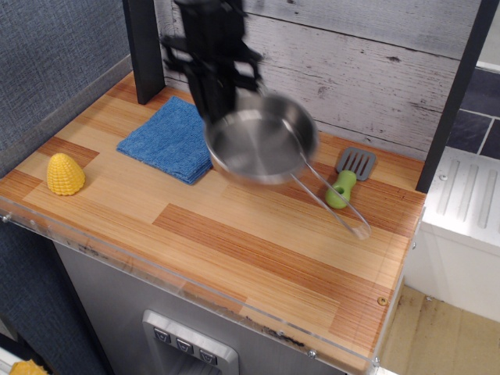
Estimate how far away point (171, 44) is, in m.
0.40
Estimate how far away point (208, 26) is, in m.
0.36
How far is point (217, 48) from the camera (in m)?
0.38
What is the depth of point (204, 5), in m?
0.35
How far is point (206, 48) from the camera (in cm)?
36.9
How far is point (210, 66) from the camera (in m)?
0.40
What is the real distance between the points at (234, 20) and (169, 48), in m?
0.07
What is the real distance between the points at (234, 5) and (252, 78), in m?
0.06
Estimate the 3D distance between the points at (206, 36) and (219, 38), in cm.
1.4
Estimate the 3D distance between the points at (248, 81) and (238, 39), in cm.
4.4
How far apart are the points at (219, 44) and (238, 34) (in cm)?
2.5
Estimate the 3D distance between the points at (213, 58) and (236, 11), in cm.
4.4
